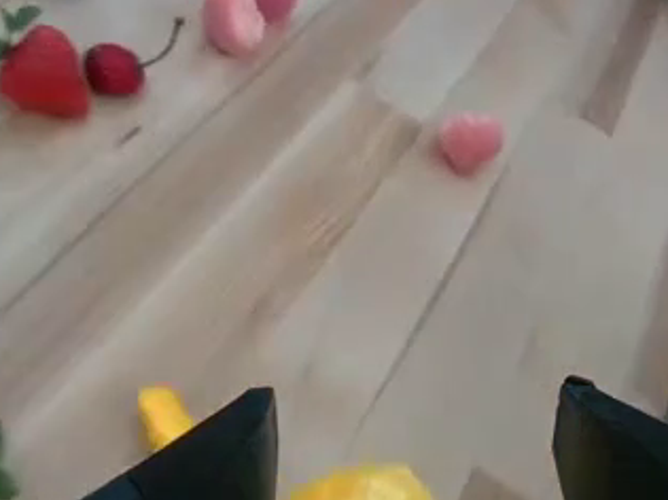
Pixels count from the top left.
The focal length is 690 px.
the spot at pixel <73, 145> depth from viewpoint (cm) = 27
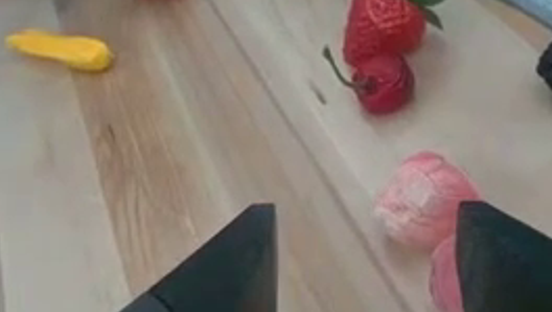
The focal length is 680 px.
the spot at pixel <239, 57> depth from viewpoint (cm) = 30
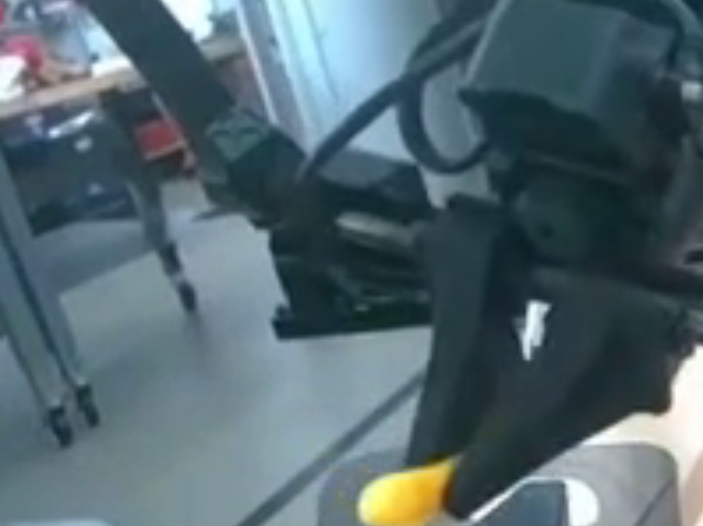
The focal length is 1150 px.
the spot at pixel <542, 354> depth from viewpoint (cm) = 31
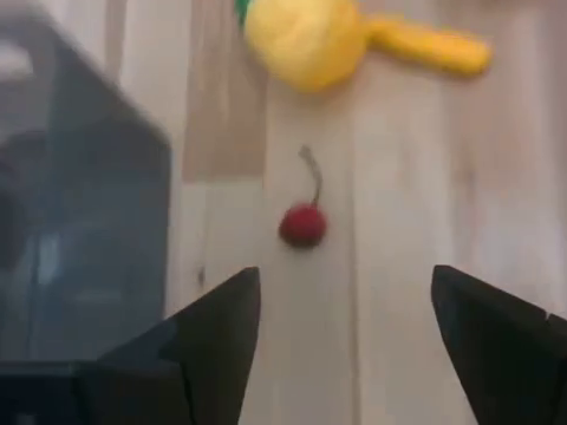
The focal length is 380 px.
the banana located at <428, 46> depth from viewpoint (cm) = 17
